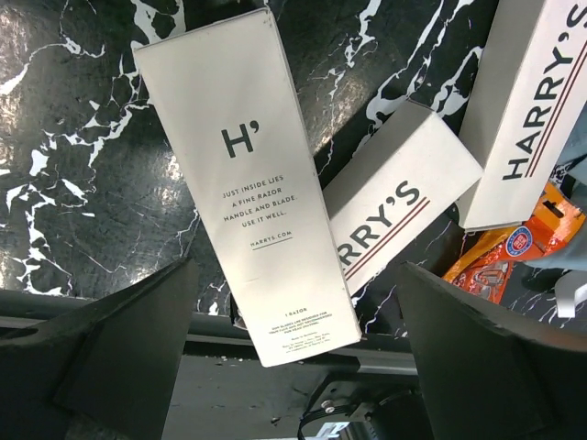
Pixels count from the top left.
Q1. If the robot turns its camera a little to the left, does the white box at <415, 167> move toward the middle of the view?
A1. no

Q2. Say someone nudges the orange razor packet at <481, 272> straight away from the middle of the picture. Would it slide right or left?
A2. right

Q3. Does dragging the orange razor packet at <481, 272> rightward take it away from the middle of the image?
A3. yes

